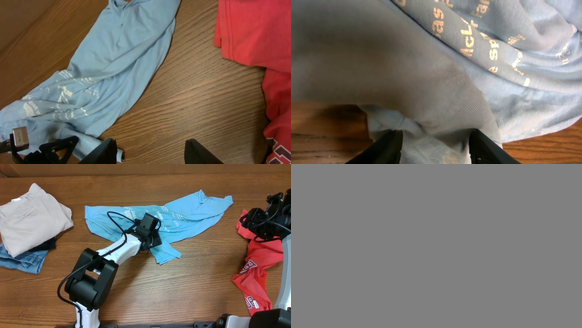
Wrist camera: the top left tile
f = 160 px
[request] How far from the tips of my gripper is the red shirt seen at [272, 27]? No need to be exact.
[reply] around 27 cm
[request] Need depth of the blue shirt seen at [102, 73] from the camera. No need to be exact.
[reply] around 37 cm
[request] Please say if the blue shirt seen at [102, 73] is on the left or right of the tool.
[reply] left
